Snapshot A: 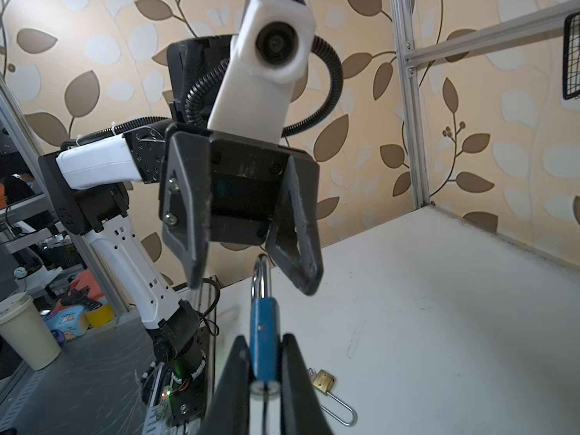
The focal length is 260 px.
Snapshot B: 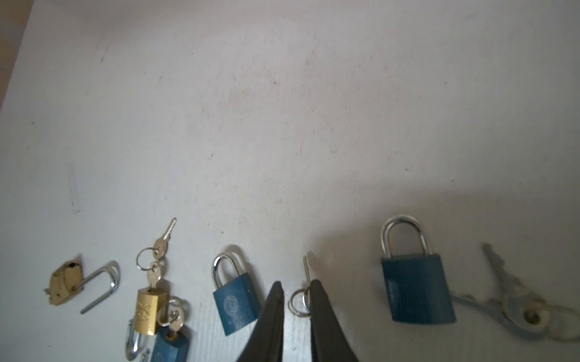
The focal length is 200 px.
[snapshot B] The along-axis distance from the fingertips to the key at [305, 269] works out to 2.0 cm.
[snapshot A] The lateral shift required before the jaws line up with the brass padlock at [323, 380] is 9.8 cm right.
